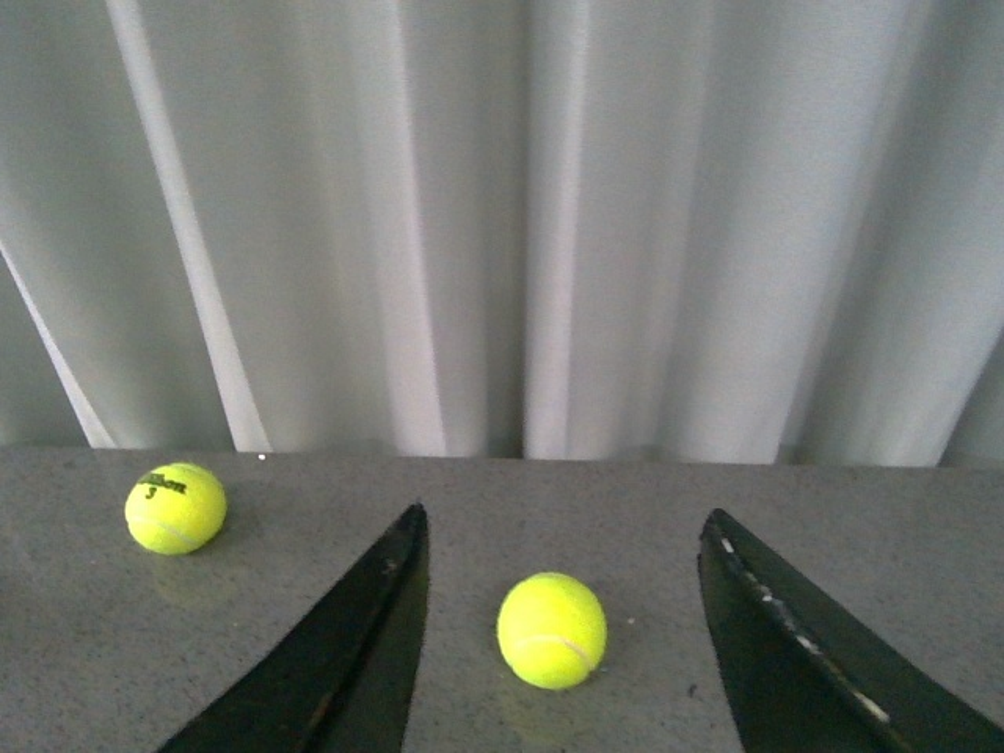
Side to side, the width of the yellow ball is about 6.7 centimetres.
